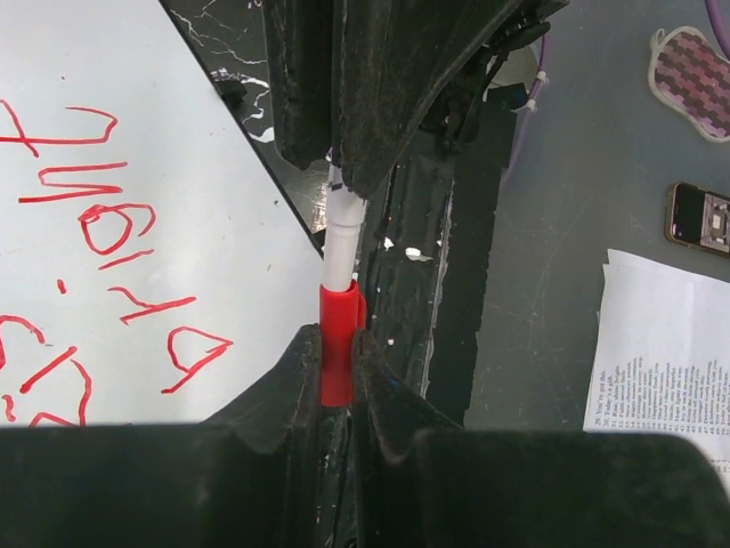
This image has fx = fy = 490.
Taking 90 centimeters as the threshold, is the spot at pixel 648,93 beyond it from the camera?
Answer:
No.
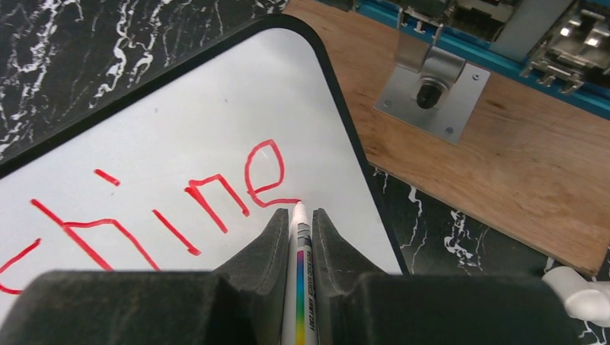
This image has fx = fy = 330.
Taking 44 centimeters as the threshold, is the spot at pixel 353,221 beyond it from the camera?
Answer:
No.
